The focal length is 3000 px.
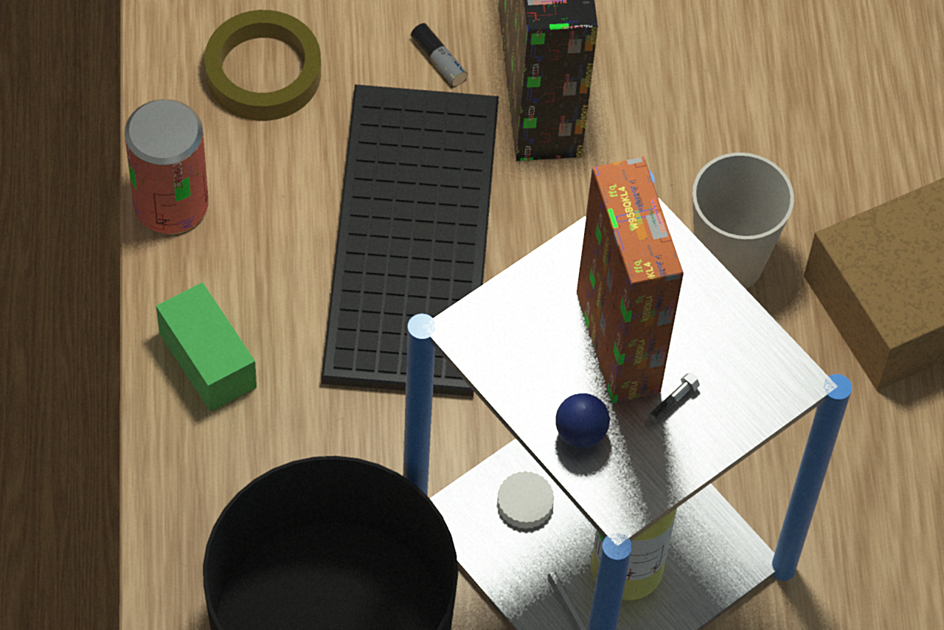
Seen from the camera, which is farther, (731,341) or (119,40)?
(119,40)

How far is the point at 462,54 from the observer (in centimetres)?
272.9

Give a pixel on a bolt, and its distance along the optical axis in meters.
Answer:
[675, 395], 2.187 meters

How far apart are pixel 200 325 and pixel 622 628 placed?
437 mm

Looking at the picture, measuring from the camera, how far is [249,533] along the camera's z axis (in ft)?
8.013

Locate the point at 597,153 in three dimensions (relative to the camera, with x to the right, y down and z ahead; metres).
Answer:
(0.112, -0.144, 2.681)

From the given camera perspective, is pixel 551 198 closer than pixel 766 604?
No

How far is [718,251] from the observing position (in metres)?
2.546

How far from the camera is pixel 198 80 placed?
270.4 cm

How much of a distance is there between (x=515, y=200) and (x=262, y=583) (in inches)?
16.97

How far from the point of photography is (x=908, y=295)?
8.311 feet

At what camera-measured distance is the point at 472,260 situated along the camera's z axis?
2.602 m

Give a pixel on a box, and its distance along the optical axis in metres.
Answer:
(548,74), 2.556 metres

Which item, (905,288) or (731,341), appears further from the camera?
(905,288)

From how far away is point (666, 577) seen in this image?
246.8 cm

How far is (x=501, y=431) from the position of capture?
2541 millimetres

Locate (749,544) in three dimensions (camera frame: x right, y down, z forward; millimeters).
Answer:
(230, 190, 2486)

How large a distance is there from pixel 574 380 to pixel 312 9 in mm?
674

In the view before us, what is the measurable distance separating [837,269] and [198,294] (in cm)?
54.2
